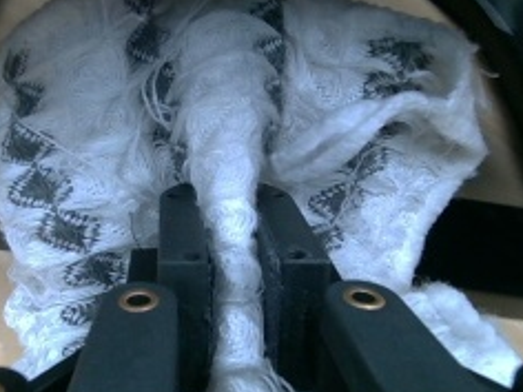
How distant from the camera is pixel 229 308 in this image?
7.9 centimetres

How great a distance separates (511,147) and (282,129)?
0.128 metres

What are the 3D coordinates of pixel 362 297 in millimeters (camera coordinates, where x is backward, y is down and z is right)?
(-72, 14, 14)

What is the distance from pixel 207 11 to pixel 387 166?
47 millimetres

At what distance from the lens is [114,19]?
0.291 ft

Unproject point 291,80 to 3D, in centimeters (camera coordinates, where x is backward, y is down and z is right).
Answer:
(-9.7, -2.3, 0.5)

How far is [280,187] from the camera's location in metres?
0.099

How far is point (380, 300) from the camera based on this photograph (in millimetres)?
71

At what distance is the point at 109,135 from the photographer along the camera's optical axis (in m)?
0.088

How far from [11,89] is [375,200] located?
74mm

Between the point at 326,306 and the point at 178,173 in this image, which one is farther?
the point at 178,173

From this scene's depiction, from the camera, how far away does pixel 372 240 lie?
9.9cm

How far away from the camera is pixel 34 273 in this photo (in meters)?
0.082

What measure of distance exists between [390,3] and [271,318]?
0.186 meters

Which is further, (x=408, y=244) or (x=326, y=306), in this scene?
(x=408, y=244)

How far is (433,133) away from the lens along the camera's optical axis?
0.101 meters

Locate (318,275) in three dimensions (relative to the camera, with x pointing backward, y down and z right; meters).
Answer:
(-0.074, 0.012, 0.008)

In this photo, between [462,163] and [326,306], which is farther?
[462,163]

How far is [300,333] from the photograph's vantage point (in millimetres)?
76

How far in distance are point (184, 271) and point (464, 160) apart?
0.062 metres

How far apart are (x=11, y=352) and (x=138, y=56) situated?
0.200ft
